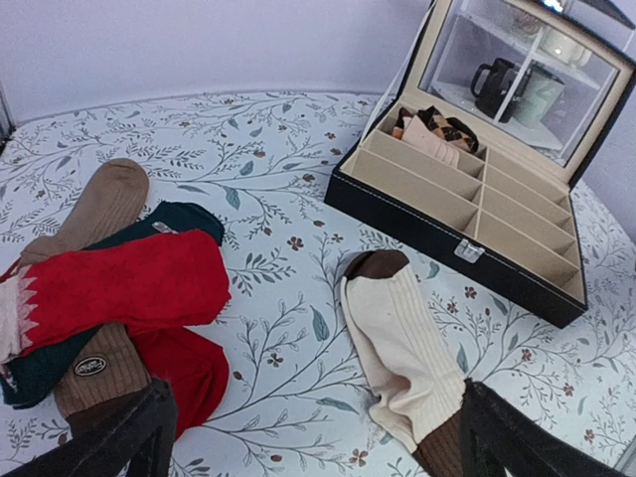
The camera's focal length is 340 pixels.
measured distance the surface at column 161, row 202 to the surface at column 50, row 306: 16.0 centimetres
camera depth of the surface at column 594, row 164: 60.5 centimetres
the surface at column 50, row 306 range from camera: 20.6 centimetres
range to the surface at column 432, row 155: 41.5 centimetres
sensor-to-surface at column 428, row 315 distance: 30.6 centimetres
